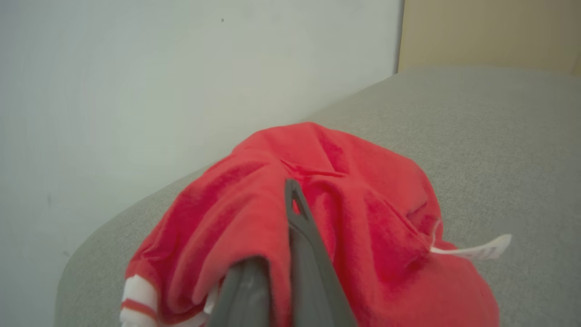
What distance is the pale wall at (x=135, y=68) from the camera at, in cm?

It's 33.9 cm away.

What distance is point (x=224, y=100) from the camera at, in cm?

It's 45.9 cm away.

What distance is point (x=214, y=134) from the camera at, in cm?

It's 47.2 cm away.

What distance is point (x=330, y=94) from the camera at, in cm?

It's 63.7 cm away.

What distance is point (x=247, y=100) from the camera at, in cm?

It's 49.4 cm away.

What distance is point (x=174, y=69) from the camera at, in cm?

It's 37.8 cm away.

